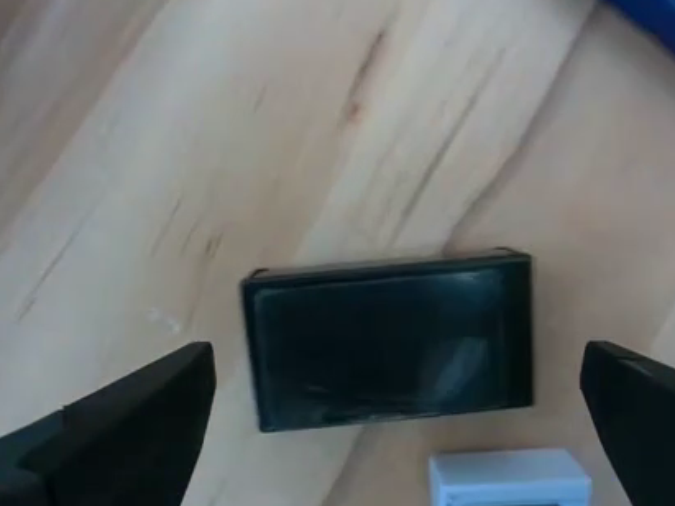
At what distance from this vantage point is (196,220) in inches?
4.78

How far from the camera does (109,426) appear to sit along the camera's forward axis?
69mm

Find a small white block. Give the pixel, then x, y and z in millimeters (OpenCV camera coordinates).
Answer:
(509, 498), at (38, 54, 114)

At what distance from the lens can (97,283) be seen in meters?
0.123

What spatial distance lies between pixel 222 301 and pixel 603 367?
0.082m

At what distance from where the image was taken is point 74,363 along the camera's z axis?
126 millimetres

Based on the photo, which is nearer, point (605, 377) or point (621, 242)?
point (605, 377)

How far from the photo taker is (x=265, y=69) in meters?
0.117

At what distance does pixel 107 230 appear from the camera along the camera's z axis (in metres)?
0.121

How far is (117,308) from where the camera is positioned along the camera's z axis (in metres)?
0.124

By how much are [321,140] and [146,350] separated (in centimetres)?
6.3

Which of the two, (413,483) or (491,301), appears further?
(413,483)

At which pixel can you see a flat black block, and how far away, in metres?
(388,339), 0.109 metres

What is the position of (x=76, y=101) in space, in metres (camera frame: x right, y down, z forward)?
(-0.057, -0.033, 0.118)

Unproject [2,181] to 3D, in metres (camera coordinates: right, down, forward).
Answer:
(-0.074, -0.016, 0.120)

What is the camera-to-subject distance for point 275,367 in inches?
4.37

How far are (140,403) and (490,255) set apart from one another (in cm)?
7.4

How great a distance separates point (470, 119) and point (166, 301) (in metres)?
0.081
